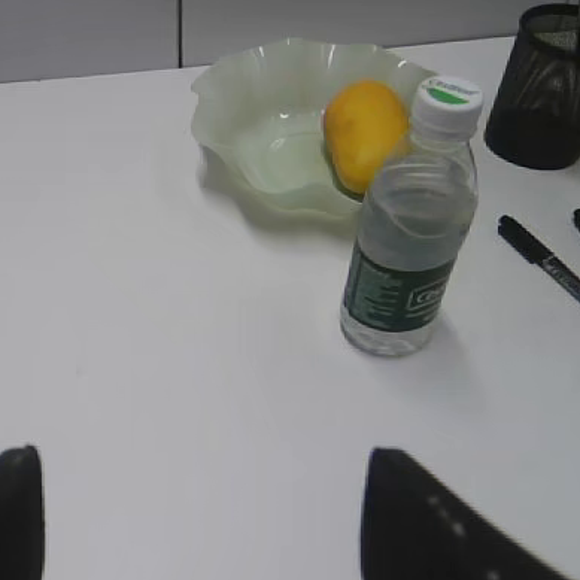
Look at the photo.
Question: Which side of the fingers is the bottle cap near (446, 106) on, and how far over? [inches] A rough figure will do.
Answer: Right 5 in.

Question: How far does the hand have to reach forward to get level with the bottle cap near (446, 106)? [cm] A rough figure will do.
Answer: 26 cm.

